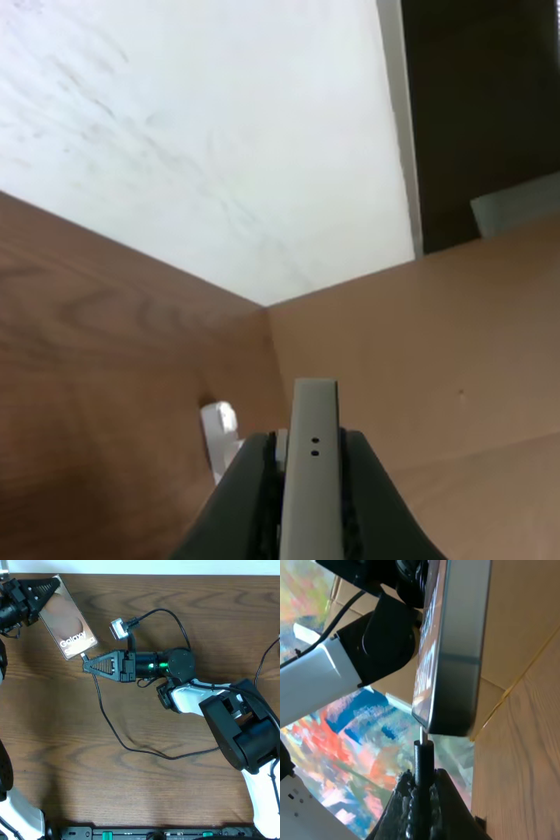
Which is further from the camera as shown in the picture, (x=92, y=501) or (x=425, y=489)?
(x=425, y=489)

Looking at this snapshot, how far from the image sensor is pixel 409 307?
3.473 ft

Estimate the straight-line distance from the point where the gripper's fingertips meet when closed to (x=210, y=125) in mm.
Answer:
377

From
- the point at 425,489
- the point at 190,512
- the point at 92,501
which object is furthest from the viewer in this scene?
the point at 425,489

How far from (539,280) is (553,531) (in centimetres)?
46.9

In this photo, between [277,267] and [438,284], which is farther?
[438,284]

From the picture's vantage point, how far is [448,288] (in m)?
1.04

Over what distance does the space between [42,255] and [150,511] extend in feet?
0.92

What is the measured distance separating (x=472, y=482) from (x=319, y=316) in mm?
455

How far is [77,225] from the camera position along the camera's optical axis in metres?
0.56

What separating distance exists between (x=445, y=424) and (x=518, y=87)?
2.106ft

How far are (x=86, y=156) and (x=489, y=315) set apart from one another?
0.83 metres

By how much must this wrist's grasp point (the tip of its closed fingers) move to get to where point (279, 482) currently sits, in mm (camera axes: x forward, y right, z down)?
(-16, -5, -2)

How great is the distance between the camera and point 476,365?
991 millimetres

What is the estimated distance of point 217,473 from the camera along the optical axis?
2.228 ft

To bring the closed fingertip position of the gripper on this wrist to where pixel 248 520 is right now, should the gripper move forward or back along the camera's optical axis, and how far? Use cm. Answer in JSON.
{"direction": "back", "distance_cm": 3.1}

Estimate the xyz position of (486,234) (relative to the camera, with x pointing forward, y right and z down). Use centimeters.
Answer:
(103.4, 43.2, -9.6)

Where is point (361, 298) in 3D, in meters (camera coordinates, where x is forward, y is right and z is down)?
(1.098, 0.180, 0.039)

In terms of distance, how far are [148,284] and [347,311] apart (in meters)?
0.54

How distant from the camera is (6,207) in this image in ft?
1.54

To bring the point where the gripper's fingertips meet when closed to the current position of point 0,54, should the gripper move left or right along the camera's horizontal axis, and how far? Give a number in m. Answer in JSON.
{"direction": "left", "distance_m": 0.178}

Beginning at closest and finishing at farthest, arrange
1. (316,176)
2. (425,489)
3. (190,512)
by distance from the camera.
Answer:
1. (316,176)
2. (190,512)
3. (425,489)

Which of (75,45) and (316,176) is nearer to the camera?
(75,45)

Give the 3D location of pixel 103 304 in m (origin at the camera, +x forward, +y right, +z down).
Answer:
(0.567, -0.193, 0.026)

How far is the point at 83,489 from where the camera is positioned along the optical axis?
448 mm

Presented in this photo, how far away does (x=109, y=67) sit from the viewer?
35.0cm

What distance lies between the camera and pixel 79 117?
1.277 ft
